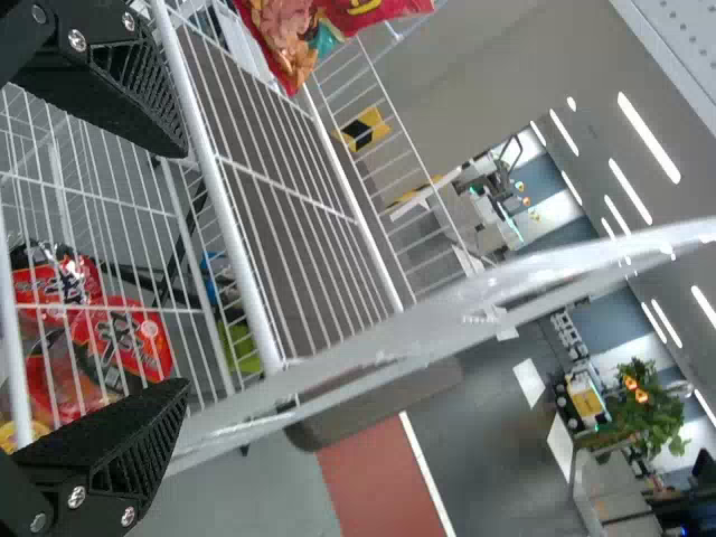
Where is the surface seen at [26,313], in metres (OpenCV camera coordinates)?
(-0.459, 0.065, 0.595)

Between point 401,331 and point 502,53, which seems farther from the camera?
point 502,53

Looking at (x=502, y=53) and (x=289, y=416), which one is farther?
(x=502, y=53)

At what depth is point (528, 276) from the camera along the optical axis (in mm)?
218

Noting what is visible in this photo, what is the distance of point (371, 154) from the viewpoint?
1909 mm

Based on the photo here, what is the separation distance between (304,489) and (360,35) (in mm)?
1789

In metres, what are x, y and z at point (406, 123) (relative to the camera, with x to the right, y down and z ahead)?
(0.178, -0.585, 1.807)

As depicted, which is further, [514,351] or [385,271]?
[514,351]

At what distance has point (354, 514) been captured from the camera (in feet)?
5.69

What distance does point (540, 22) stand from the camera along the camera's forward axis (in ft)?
5.11

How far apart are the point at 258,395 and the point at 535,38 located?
1.78 meters

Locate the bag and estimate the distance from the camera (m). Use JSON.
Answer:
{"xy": [298, 40], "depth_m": 0.547}

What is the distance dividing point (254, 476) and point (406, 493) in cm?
98.4

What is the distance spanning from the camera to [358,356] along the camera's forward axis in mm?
236

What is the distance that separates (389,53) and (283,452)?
1573 mm

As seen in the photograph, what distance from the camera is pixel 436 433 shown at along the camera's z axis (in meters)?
2.87

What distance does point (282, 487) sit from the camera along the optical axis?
1499mm

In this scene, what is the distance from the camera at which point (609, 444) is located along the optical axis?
669.3 cm
